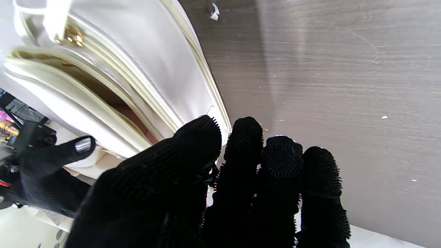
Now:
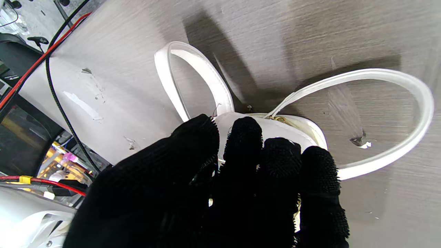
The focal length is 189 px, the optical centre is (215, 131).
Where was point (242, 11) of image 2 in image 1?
out of view
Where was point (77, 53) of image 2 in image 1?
out of view
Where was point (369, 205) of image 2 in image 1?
[258, 114]
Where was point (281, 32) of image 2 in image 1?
out of view
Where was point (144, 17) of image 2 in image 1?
out of view
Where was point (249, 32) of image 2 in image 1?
out of view
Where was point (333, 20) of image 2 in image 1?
out of view
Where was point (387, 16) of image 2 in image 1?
out of view
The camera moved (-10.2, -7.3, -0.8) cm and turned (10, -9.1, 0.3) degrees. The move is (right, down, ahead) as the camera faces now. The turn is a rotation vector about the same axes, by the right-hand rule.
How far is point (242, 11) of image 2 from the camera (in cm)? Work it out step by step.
Match in image 1: out of view, so can't triangulate
Depth ≈ 13.3 cm
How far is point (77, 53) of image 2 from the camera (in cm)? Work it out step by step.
Match in image 1: out of view, so can't triangulate
Depth ≈ 28.7 cm
